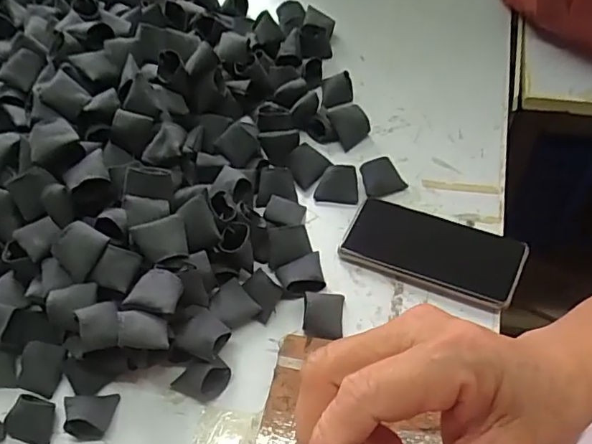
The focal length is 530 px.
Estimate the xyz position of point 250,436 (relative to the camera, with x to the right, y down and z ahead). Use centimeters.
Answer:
(-3.7, 17.5, 40.5)

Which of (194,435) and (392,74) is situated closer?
(194,435)

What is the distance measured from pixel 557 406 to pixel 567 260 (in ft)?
3.188

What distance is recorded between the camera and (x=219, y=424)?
416 millimetres

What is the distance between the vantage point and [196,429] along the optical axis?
1.359ft

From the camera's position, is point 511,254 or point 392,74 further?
point 392,74

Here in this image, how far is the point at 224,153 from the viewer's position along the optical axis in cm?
56.3

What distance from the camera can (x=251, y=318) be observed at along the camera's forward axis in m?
0.468

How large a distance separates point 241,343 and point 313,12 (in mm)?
440

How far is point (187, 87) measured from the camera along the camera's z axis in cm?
59.3

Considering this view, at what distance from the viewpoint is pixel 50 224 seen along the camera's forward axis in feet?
1.549

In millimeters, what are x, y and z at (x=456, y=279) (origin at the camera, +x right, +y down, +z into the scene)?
(161, 59, 511)

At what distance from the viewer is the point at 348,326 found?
45.8 centimetres

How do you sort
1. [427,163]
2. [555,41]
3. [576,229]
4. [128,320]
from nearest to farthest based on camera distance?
[128,320] → [427,163] → [555,41] → [576,229]

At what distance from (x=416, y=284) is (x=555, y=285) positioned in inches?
28.49

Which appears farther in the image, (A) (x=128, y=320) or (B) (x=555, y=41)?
(B) (x=555, y=41)

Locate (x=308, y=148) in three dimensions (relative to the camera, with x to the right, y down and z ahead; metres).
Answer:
(0.015, -0.072, 0.570)

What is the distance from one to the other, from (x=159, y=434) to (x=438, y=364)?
32.7 cm

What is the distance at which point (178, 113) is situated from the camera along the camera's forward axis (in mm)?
585

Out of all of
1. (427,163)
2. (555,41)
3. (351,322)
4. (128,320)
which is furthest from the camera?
(555,41)

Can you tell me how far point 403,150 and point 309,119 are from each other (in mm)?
107

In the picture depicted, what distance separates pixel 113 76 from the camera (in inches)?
22.59

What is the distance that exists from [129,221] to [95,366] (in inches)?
4.97
